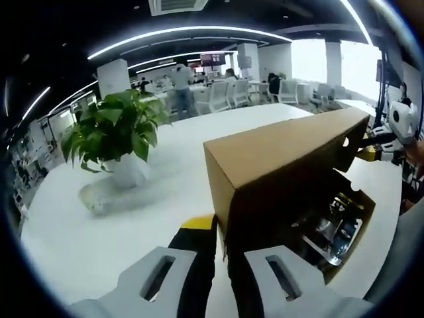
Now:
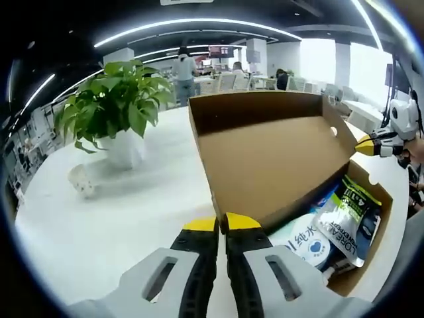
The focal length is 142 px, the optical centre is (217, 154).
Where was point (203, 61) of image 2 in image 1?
[195, 69]
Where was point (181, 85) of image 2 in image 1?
[178, 94]
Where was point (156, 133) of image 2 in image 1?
[154, 150]
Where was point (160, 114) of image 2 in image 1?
[158, 130]
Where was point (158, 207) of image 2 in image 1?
[163, 220]
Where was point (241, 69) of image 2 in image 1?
[233, 76]
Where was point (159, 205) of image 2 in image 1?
[164, 218]
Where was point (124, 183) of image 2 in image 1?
[131, 199]
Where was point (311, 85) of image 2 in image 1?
[303, 86]
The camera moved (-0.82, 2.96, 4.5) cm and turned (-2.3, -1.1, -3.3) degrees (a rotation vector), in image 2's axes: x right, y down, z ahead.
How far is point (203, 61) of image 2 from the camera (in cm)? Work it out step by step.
In image 1: (195, 69)
Lens distortion: too large to triangulate
Depth ≈ 533.3 cm
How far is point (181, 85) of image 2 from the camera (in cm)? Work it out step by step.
In image 1: (178, 94)
Lens distortion: too large to triangulate
Depth ≈ 240.0 cm
